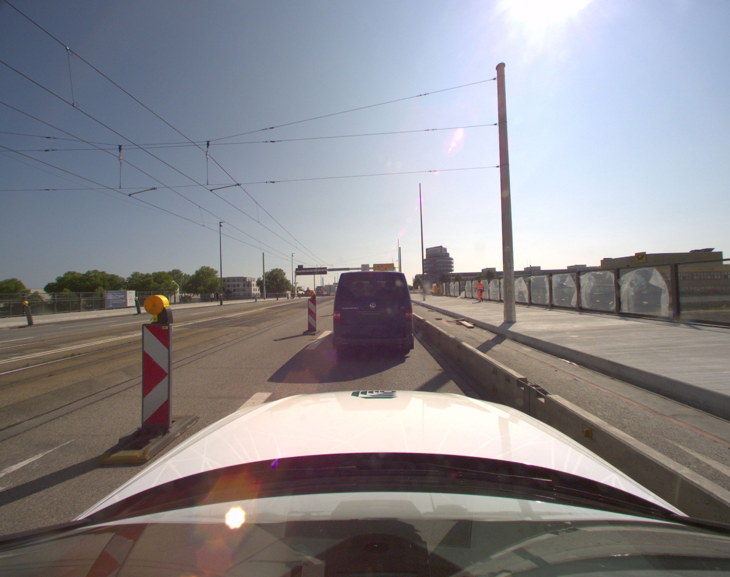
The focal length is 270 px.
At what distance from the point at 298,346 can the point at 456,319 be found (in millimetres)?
8275

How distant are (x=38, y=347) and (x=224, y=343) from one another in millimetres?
4753

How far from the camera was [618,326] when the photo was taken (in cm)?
813

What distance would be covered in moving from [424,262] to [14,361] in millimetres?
26511

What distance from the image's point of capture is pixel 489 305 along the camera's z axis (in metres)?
17.3

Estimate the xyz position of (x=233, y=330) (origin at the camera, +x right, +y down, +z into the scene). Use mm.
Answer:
(-4611, 1454, 9228)

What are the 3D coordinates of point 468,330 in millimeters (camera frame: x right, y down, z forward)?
(3495, 1541, 9688)

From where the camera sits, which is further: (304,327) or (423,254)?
(423,254)

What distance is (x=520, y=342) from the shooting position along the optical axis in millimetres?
7852

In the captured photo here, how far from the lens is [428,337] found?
7.92 metres

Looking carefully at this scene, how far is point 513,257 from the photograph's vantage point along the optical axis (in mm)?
10331

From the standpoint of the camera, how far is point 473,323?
11.5 m

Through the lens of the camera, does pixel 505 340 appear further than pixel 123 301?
No

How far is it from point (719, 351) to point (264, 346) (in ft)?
31.8

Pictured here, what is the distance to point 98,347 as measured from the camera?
6.78 metres

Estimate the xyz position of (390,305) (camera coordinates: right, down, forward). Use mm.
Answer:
(438, 403, 5884)

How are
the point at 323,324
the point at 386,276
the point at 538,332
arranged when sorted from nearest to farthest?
the point at 386,276, the point at 538,332, the point at 323,324

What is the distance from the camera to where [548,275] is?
595 inches

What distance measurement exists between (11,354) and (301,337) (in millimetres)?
6637

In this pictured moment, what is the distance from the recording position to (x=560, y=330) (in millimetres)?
7936

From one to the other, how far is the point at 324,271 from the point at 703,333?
7533cm

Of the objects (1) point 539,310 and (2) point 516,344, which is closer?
(2) point 516,344

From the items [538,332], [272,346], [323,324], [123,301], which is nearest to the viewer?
[272,346]
